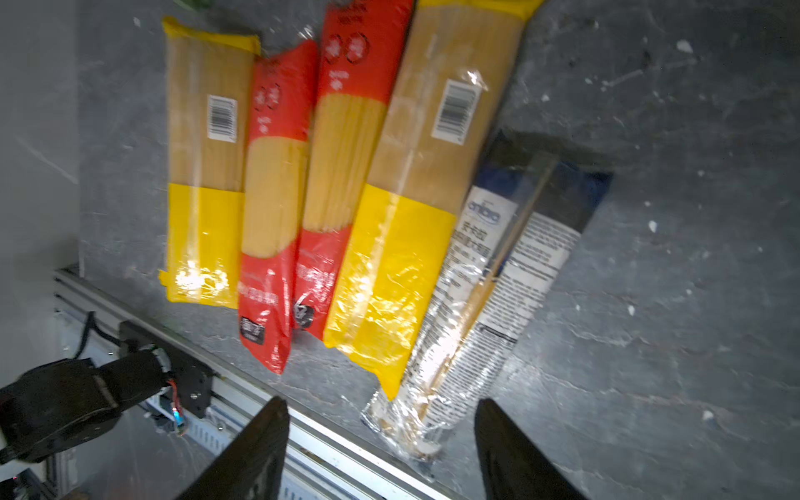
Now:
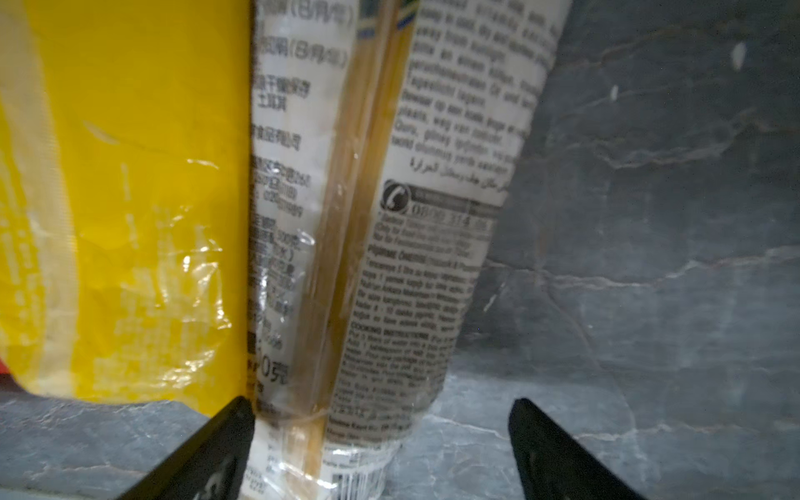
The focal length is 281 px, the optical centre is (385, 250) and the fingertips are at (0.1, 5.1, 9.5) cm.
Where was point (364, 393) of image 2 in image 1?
[450, 390]
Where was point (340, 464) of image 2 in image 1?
[432, 419]
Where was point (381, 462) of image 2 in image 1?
[448, 426]
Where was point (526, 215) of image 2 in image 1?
[535, 342]
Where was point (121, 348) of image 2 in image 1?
[371, 344]
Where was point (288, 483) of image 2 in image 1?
[408, 420]
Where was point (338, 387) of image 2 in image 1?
[441, 385]
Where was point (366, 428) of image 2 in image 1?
[447, 406]
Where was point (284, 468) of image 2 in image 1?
[408, 413]
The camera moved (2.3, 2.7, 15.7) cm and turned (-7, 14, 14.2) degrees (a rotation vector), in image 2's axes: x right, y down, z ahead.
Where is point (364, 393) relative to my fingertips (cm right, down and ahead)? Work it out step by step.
Same point in image 1: (450, 390)
Lens distortion: small, but non-square pixels can throw off triangulation
Estimated depth: about 8.7 cm
Right of the camera: about -0.6 cm
Down from the camera: about 4.1 cm
From the fingertips = (right, down, depth) - fingertips = (-0.6, 4.1, 8.7) - (0.1, 5.1, 9.5) = (-0.7, -1.0, -0.8) cm
Is that point where the fingertips would close? maybe
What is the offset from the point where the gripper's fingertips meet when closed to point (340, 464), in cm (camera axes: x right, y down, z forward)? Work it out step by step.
Same point in image 1: (432, 419)
Lens distortion: small, but non-square pixels can throw off triangulation
Estimated depth: about 9.7 cm
Right of the camera: about -1.5 cm
Down from the camera: about 6.9 cm
From the fingertips = (right, down, depth) - fingertips = (-1.5, 6.9, 9.7) - (0.1, 5.1, 9.5) = (-1.6, 1.8, 0.2) cm
Is that point where the fingertips would close? maybe
